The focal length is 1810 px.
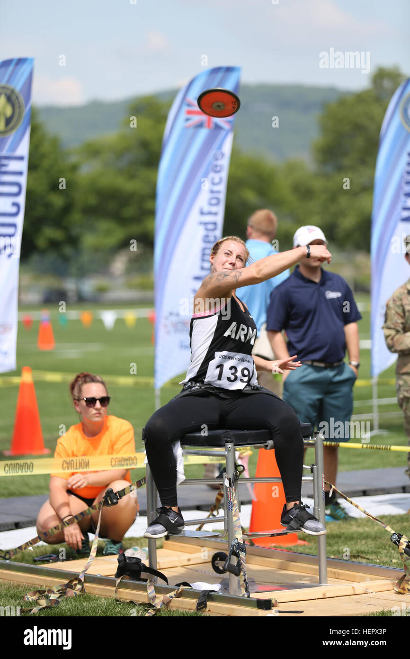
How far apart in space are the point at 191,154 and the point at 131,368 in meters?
22.4

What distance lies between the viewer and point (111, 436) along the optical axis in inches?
491

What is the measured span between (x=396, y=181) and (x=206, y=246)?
2.63 meters

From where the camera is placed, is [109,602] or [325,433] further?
[325,433]

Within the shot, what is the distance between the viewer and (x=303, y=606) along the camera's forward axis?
934cm

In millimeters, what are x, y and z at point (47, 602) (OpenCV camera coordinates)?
(-837, 1447, 9578)

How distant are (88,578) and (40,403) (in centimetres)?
2169

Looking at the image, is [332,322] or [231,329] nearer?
[231,329]

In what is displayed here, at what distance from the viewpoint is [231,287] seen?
9.48 metres

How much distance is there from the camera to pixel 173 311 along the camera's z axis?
64.5ft

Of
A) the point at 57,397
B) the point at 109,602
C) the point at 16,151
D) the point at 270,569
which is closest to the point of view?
the point at 109,602

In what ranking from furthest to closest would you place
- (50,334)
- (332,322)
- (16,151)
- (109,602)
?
(50,334)
(16,151)
(332,322)
(109,602)

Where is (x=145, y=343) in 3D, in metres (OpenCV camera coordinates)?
(-2.07, 0.49, 63.03)

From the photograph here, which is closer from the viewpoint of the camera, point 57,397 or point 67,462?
point 67,462

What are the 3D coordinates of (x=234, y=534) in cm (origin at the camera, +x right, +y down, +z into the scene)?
(15, 106, 935)

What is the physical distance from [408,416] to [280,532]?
513cm

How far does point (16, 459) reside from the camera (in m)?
20.9

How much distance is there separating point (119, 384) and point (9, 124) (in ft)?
65.2

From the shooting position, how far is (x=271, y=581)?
1098cm

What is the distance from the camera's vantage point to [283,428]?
9.59m

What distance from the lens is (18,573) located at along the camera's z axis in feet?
36.2

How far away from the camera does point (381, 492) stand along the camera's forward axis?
53.7 feet

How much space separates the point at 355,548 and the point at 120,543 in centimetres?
164
